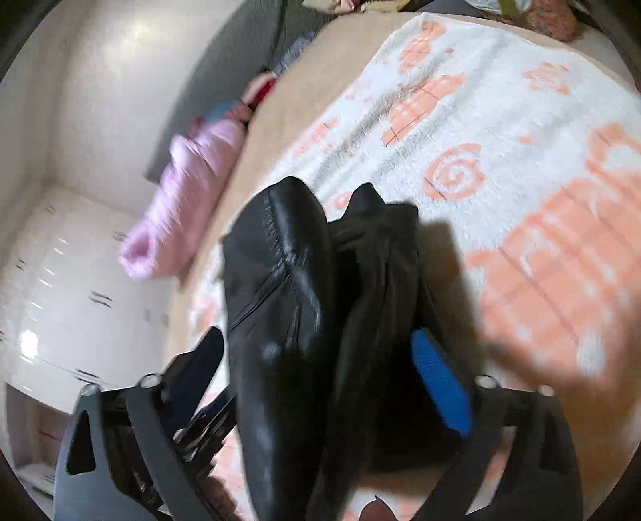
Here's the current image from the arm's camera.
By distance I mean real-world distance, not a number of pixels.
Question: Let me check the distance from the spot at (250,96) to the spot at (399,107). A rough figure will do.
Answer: 1.45 m

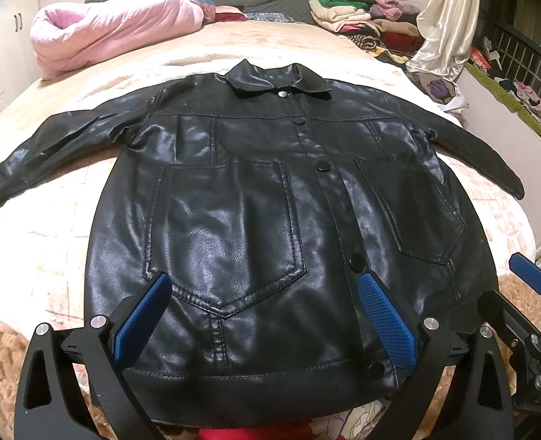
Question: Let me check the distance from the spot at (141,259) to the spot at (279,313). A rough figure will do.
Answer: 0.11 m

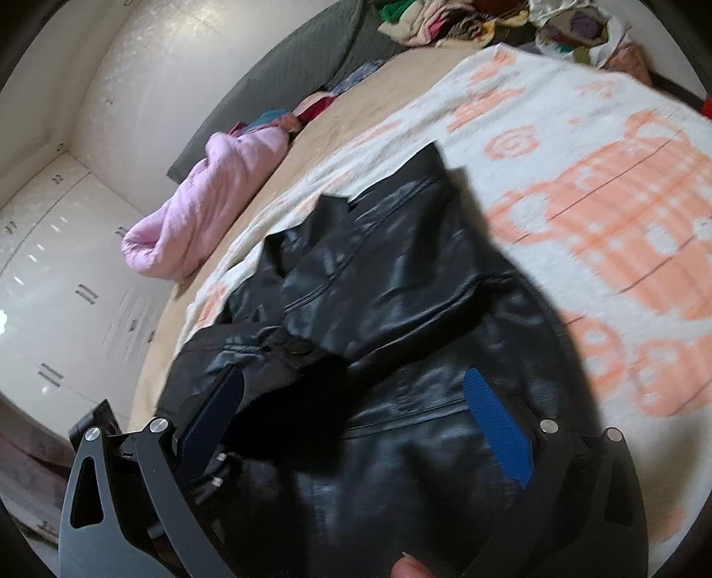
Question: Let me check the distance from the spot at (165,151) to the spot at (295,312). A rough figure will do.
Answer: 2.68 m

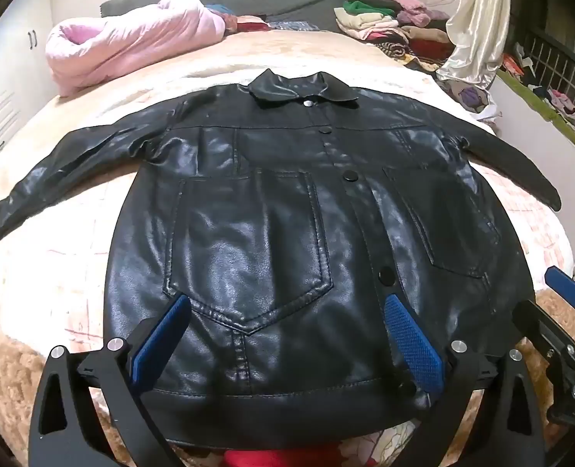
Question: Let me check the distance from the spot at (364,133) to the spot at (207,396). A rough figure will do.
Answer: 0.36 m

